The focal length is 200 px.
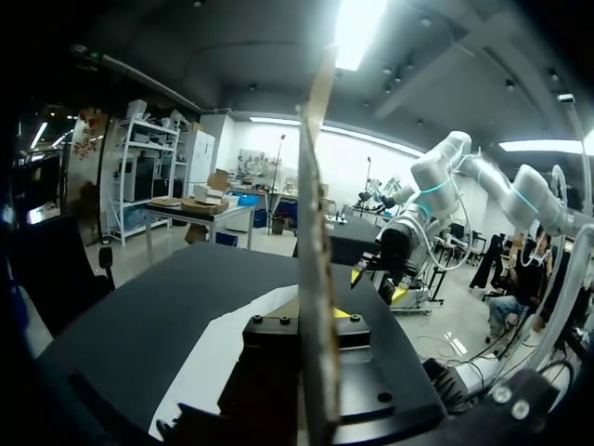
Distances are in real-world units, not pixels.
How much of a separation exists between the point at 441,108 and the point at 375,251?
376.8cm

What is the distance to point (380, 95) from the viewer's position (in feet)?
9.836

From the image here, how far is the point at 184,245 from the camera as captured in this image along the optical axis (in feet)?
7.551

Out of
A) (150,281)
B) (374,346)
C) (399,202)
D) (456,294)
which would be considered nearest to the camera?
(374,346)

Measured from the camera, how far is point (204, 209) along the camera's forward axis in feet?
4.035

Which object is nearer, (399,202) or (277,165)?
(399,202)

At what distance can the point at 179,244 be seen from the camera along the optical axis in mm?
2311

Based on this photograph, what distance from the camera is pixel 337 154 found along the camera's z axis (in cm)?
452.2

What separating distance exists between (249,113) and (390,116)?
336.1cm

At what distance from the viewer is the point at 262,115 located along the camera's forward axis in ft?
12.551

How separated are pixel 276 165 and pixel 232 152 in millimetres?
1248

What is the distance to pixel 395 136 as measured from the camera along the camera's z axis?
4037 millimetres

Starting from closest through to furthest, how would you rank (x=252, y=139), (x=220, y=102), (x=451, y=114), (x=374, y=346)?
(x=374, y=346) < (x=451, y=114) < (x=220, y=102) < (x=252, y=139)

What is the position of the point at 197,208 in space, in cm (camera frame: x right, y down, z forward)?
(-77.2, -15.2, 123.1)

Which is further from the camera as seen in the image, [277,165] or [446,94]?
[277,165]

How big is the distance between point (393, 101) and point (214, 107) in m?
3.754

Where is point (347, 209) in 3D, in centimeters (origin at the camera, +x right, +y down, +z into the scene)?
(84.2, -41.4, 387.9)

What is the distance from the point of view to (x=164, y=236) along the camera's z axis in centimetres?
244.2

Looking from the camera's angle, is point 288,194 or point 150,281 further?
point 288,194

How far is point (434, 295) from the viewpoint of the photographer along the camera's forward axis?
5.913 feet

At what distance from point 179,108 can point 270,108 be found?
6.752ft

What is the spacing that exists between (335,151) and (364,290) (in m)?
4.503

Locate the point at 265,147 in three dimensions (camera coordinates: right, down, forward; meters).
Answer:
(-0.998, -2.062, 4.496)
